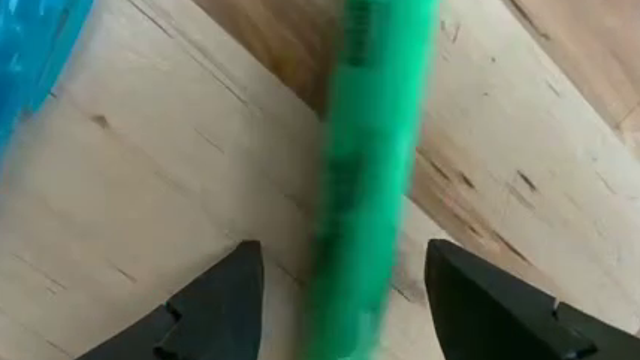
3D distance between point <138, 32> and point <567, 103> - 3.7 inches.
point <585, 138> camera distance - 4.5 inches.
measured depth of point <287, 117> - 3.9 inches.
